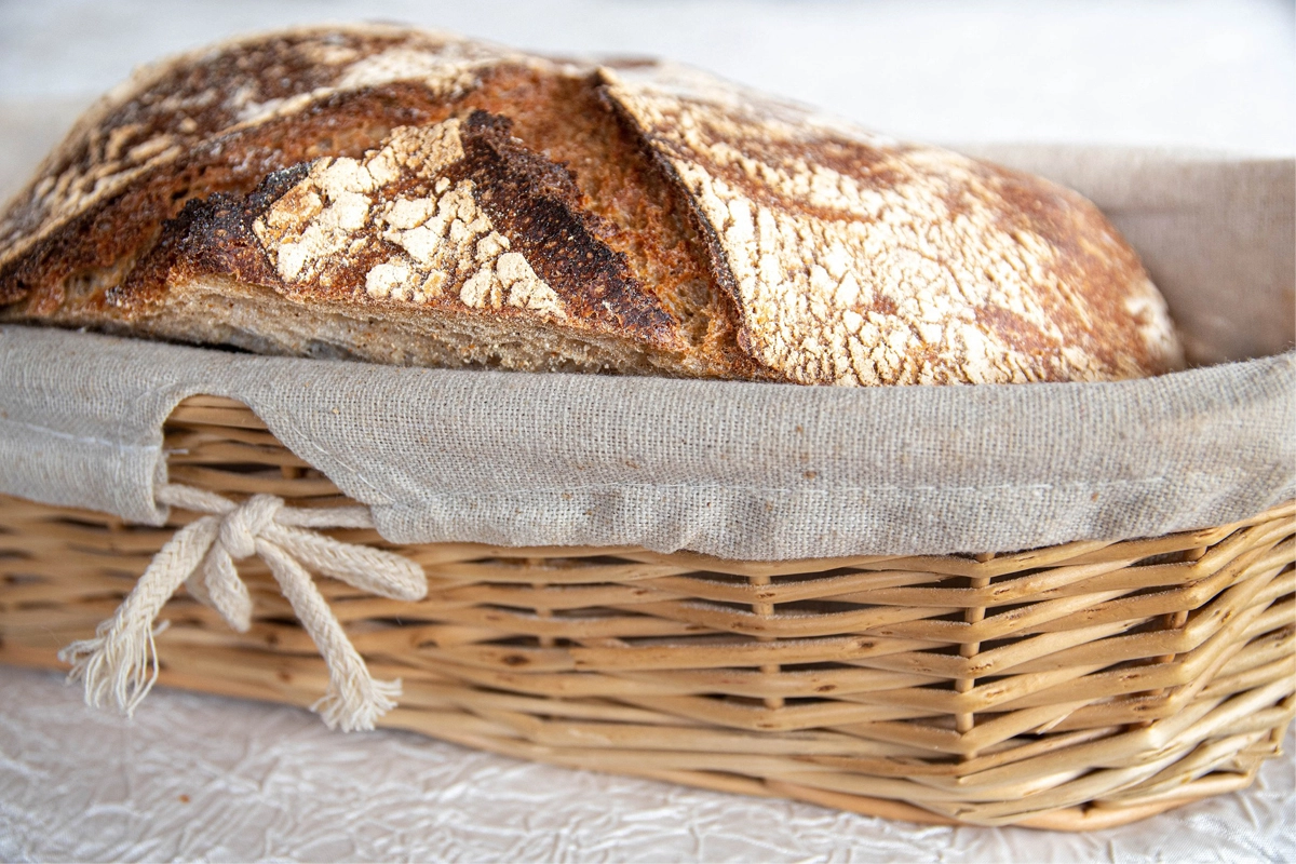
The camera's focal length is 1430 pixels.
<question>In the actual world, the white cotton string bow at column 229, row 597 is how far from the surface at column 400, row 469?
A: 1in
B: 3in
C: 2in</question>
<answer>C: 2in</answer>
<question>Find the distance between the frayed string end at column 356, row 703 and the surface at column 532, row 295.
A: 6in
B: 4in</question>
<answer>B: 4in</answer>
<question>Between the surface at column 609, row 116 and the surface at column 422, row 90, what's the distance? Answer in inches. No need to be exact.</question>
<answer>2in</answer>
<question>Camera distance of the frayed string end at column 356, row 703?
A: 6in
B: 12in
C: 1in
D: 3in</question>
<answer>B: 12in</answer>
<question>Depth of the white cotton string bow at column 229, row 597 from the viewer?
A: 53in
B: 25in
C: 12in</question>
<answer>C: 12in</answer>
<question>From the camera's point of view, is the surface at column 400, row 469 or the surface at column 422, row 90 farther away?
A: the surface at column 400, row 469
B: the surface at column 422, row 90</question>
<answer>B: the surface at column 422, row 90</answer>
<question>please estimate depth for the surface at column 609, row 116
A: 13in
B: 8in</question>
<answer>A: 13in</answer>
